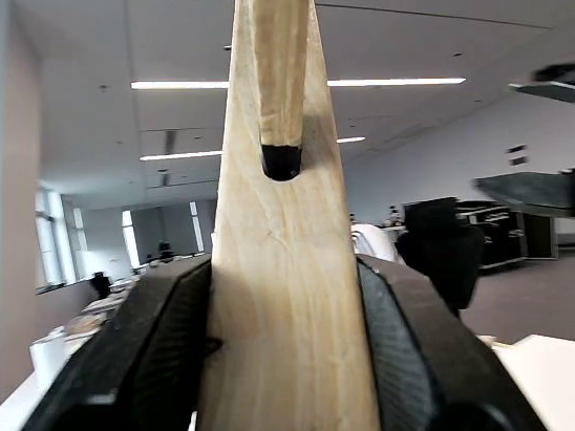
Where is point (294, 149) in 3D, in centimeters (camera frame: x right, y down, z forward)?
(0.2, -1.8, 9.0)

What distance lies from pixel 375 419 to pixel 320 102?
96 millimetres

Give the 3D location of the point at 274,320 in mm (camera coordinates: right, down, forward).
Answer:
(-3, 25, 75)

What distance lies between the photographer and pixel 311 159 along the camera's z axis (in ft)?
0.326

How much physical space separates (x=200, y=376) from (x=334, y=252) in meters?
0.044

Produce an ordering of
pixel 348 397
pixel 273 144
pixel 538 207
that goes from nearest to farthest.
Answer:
pixel 348 397, pixel 273 144, pixel 538 207

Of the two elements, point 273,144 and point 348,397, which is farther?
point 273,144

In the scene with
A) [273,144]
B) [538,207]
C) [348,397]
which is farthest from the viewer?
[538,207]

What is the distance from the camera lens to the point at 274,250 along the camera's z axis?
84mm

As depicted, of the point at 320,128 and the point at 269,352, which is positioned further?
the point at 320,128

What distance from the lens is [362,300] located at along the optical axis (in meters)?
0.078

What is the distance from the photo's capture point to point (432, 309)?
6.1cm

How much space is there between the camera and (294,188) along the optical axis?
0.308 ft

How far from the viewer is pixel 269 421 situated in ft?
0.210

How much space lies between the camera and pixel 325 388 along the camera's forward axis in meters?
0.067

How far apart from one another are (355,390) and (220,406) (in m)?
0.029

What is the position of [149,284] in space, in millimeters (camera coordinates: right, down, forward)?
(-30, 15, 66)

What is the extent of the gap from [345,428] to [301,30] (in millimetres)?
85

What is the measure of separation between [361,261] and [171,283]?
0.048m

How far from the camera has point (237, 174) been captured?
96 mm

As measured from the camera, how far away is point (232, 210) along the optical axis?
89 millimetres

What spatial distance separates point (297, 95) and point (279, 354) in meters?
0.062
